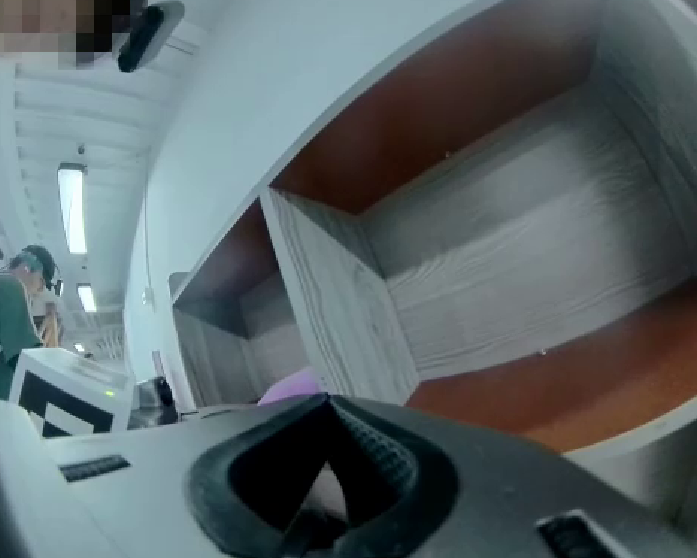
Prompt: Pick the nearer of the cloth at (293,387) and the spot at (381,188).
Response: the cloth at (293,387)

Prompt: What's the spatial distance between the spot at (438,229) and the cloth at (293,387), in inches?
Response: ~7.8 in

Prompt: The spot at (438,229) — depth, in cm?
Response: ~22.2 cm

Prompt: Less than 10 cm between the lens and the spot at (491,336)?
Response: no

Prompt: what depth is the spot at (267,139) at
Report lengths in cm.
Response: ~37.4 cm

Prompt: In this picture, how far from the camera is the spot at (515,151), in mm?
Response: ~176 mm

